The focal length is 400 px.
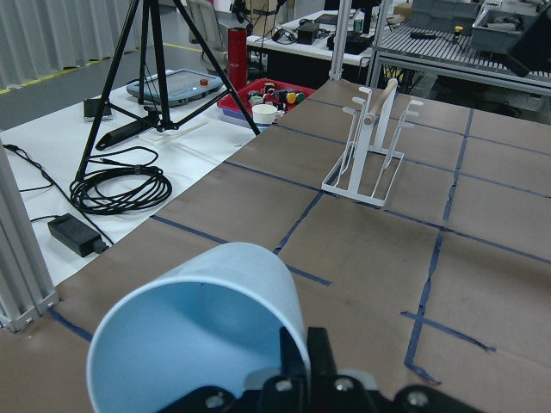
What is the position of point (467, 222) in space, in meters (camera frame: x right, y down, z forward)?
(0.364, 0.027, 0.766)

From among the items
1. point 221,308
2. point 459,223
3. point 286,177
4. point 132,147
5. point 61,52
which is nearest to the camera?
point 221,308

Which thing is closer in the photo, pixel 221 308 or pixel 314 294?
pixel 221 308

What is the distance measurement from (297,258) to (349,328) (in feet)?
0.49

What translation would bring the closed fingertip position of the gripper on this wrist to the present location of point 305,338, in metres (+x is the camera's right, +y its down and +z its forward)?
(-0.002, -0.010, -0.016)

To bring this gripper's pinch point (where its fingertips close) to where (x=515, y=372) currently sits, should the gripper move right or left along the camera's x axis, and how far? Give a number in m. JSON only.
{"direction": "right", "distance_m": 0.290}

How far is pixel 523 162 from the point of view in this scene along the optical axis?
3.248 ft

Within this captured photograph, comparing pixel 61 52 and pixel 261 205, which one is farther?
pixel 61 52

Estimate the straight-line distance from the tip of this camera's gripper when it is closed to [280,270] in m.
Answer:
0.05

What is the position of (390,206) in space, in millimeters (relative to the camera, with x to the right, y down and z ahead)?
(224, -3, 793)

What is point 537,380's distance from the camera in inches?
19.63

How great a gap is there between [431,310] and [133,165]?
738 mm

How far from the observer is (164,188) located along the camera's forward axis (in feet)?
3.01

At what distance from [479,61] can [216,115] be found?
1233 millimetres

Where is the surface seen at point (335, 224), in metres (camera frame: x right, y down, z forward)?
(0.106, 0.029, 0.735)

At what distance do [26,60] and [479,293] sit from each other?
3926mm

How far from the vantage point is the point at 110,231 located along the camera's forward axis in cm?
79.5

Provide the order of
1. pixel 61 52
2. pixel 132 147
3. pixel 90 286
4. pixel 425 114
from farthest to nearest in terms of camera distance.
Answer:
pixel 61 52
pixel 425 114
pixel 132 147
pixel 90 286

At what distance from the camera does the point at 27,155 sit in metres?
1.01

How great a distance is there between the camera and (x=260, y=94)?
137.4 centimetres

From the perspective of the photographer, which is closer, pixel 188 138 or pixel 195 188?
pixel 195 188

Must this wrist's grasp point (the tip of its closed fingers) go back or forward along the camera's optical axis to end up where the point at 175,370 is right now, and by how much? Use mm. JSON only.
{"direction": "forward", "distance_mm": 23}

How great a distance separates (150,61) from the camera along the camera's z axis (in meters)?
1.21

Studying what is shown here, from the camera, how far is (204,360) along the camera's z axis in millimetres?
196

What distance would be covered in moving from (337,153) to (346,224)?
0.28m

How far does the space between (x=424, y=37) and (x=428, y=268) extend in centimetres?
179.0

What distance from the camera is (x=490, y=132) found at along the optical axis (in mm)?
1128
